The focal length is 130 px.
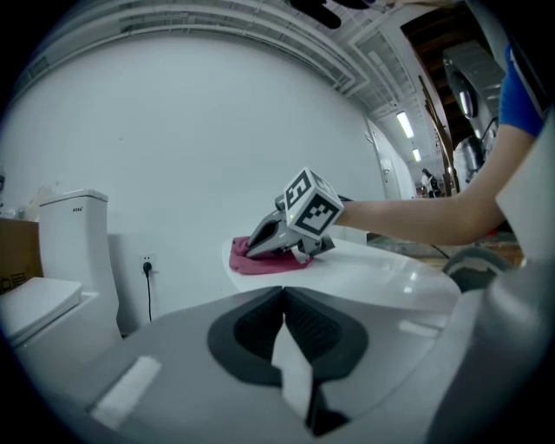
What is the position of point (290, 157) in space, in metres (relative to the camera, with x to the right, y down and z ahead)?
(0.067, -0.437, 0.835)

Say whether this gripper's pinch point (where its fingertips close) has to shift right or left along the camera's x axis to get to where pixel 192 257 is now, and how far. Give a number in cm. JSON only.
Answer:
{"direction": "left", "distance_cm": 39.7}

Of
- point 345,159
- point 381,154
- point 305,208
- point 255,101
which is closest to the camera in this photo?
point 305,208

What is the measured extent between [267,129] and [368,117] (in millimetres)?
2655

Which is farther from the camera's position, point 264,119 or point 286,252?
point 264,119

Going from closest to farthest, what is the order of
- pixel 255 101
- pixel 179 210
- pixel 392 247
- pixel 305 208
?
pixel 305 208 < pixel 179 210 < pixel 255 101 < pixel 392 247

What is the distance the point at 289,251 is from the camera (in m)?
0.253

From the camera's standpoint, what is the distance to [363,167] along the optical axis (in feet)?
4.612

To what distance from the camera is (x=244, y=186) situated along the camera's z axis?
0.661 m

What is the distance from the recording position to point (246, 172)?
67.3 cm

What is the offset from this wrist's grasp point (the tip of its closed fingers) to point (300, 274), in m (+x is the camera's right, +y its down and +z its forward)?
(0.025, 0.037, 0.104)

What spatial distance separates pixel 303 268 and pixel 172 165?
2.306 ft

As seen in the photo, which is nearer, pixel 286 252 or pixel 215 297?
pixel 286 252

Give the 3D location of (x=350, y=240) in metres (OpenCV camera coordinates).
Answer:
(0.613, 0.168, 1.066)

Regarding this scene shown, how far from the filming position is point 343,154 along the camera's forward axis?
1.189 m

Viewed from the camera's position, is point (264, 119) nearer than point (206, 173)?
No

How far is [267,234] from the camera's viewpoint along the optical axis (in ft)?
0.856

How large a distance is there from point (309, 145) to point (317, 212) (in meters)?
0.991

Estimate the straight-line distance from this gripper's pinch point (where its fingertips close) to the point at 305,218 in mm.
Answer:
86

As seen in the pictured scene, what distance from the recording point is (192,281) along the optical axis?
486 millimetres

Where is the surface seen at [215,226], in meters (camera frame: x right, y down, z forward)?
(-0.305, 0.024, 0.572)

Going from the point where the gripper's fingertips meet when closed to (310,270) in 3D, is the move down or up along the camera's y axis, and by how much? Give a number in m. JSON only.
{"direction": "down", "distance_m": 0.036}

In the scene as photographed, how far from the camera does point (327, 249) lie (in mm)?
252

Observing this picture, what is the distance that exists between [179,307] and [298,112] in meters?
1.552

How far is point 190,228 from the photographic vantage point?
1.682ft

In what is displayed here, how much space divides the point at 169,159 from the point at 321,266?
2.474ft

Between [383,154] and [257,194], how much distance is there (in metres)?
2.723
